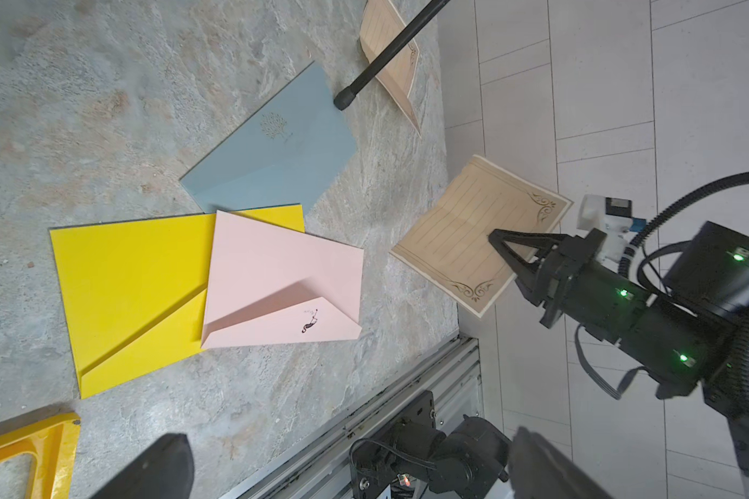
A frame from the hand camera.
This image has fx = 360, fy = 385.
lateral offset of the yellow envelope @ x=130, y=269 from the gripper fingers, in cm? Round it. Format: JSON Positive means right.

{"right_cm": -17}

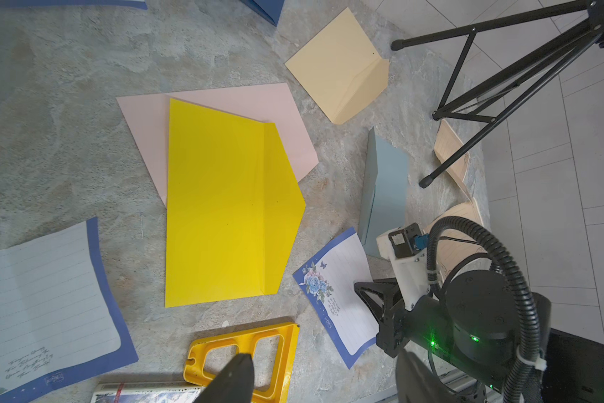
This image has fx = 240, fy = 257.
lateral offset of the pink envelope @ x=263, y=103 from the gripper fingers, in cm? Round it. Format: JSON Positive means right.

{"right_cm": -9}

